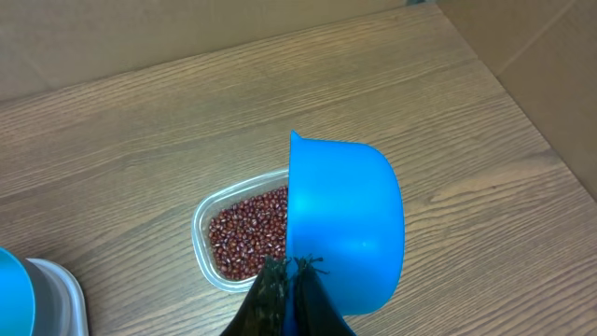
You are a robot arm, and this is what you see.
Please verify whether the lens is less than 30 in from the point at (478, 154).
Yep.
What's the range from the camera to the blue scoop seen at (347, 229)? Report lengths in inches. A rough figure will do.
3 in.
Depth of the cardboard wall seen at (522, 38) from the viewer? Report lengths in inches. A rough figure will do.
19 in.
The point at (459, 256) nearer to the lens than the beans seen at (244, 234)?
Nope.
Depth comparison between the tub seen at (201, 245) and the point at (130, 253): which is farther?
The point at (130, 253).
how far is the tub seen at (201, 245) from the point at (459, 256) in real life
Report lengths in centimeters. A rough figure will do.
35 cm.
